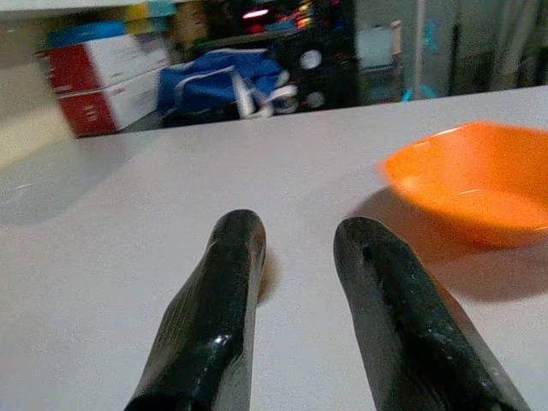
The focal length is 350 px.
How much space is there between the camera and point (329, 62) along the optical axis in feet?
2.95

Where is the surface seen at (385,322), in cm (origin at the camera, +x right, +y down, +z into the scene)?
(2.1, 2.3, 6.5)

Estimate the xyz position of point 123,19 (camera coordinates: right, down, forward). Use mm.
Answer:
(-382, -463, 877)

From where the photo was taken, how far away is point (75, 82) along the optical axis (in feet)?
2.72

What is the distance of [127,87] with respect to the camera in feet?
2.90

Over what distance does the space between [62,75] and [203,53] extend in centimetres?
41.5

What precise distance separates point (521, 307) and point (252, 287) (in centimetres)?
22.1

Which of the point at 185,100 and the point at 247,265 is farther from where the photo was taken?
the point at 185,100

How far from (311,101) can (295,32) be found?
19.0 centimetres

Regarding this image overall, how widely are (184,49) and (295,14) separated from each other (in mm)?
377

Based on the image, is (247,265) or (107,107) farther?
(107,107)

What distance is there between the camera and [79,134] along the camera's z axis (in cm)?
88.6

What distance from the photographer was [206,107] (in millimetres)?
817

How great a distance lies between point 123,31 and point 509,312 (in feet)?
3.25

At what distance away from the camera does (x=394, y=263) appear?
0.232 feet

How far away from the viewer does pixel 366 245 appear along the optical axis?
80 mm

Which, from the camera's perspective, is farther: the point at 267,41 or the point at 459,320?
the point at 267,41

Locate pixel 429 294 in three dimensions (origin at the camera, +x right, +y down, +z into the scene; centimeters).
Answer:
(2.9, 1.7, 6.4)

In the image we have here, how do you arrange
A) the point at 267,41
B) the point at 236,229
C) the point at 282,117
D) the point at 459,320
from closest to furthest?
1. the point at 459,320
2. the point at 236,229
3. the point at 282,117
4. the point at 267,41

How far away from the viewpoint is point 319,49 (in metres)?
0.89

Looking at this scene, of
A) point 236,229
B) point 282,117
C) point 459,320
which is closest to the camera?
point 459,320

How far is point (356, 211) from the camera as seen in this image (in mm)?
336

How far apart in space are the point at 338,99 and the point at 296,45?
0.17 metres
